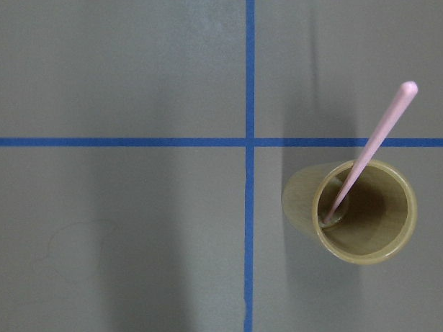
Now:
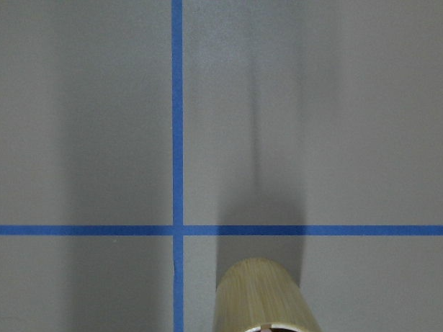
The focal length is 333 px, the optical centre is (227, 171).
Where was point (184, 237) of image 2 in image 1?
[255, 147]
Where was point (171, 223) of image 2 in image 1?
[244, 136]
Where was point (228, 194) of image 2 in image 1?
[292, 112]
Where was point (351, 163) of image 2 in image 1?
[393, 87]
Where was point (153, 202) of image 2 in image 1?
[229, 118]
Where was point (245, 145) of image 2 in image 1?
[306, 70]
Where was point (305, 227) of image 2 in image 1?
[356, 140]
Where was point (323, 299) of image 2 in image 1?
hidden
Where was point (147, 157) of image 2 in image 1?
[225, 80]
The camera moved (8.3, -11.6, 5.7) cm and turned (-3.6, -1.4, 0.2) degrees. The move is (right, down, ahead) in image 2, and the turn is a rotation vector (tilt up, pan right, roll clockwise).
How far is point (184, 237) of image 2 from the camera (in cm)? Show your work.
Same point in image 1: (255, 147)
Lens distortion: small
With the camera's turn undone = (255, 147) rotated by (3.6, 1.4, -0.2) degrees = (263, 126)
Shift in y = 126 − 237 = -111 px
Pixels from centre = 126 − 171 = -45 px
Depth = (focal length × move down − pixels from centre × move ahead) ÷ shift = (333 × (-11.6) − (-45) × 5.7) ÷ (-111) = (-3862.8 − (-256.5)) ÷ (-111) = -3606.3 ÷ (-111) = 32.5 cm
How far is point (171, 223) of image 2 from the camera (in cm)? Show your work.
Same point in image 1: (244, 136)
Lens distortion: small
With the camera's turn undone = (244, 136) rotated by (3.6, 1.4, -0.2) degrees = (252, 115)
Shift in y = 115 − 223 = -108 px
Pixels from centre = 115 − 171 = -56 px
Depth = (focal length × move down − pixels from centre × move ahead) ÷ shift = (333 × (-11.6) − (-56) × 5.7) ÷ (-108) = (-3862.8 − (-319.2)) ÷ (-108) = -3543.6 ÷ (-108) = 32.8 cm
